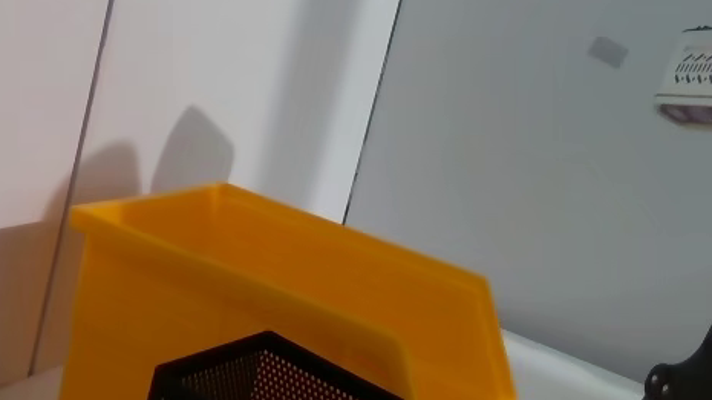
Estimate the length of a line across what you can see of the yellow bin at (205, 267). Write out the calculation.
True span ≈ 23.0 cm
Opposite edges: (74, 314), (503, 344)
Apparent span = sqrt((503 - 74)^2 + (344 - 314)^2) = 430 px
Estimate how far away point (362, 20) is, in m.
0.786
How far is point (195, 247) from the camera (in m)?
0.565
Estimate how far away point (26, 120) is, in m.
0.465
